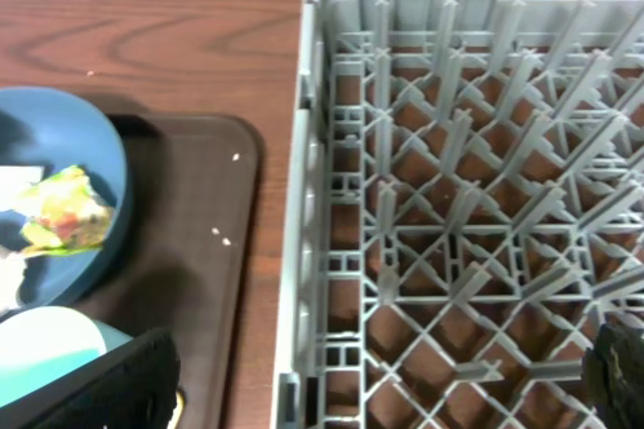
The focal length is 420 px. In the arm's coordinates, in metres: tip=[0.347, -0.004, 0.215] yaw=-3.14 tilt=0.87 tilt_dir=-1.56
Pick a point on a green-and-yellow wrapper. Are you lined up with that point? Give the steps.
Green-and-yellow wrapper: at (69, 215)
Going straight down, the gripper lands at: (377, 390)
Error right in the picture ~ -0.240 m
Error up in the picture ~ 0.120 m
Picture right, in the arm's axes = (cos(yaw), sin(yaw)) = (cos(-3.14), sin(-3.14)) = (-1.000, -0.002)
Picture up, in the arm's axes = (-sin(yaw), cos(yaw)) = (0.002, -1.000)
Move = error right * picture right + error up * picture up = -0.240 * (-1.000, -0.002) + 0.120 * (0.002, -1.000) = (0.240, -0.120) m
Goal = tip + move = (0.347, -0.004) + (0.240, -0.120) = (0.587, -0.124) m
Length of the move = sqrt(0.240**2 + (-0.120)**2) = 0.268 m
Lined up (within 0.02 m)? 0.268 >= 0.02, so no
